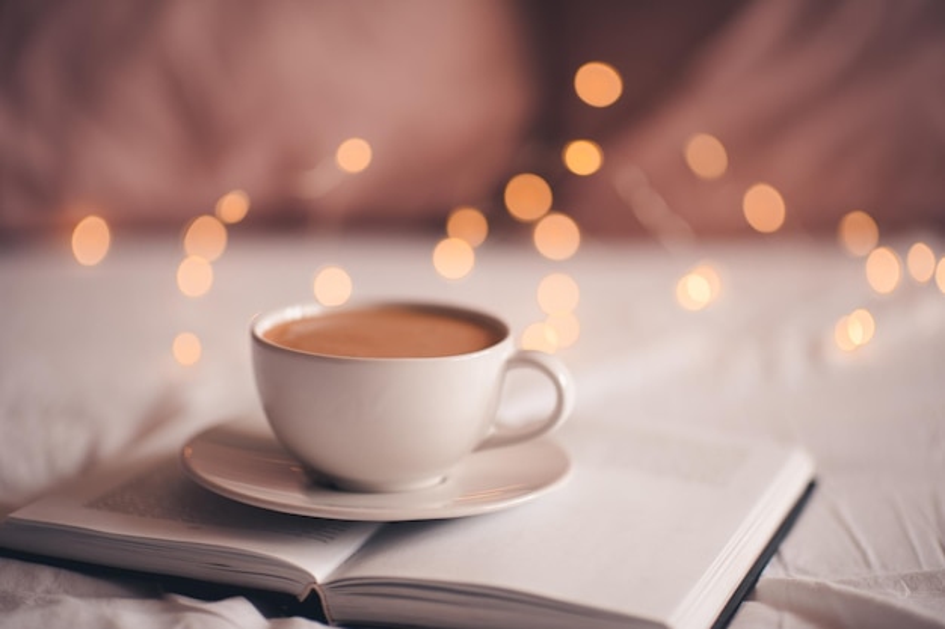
[INFO] the cup handle near [556, 412] distance from lens: 60.6 centimeters
[INFO] camera range to the white saucer near [299, 497]: 57.0 centimeters
[INFO] depth of the cup rim near [316, 309]: 63.5 centimeters
[INFO] distance the white saucer near [299, 497] to pixel [349, 424]: 3.2 centimeters
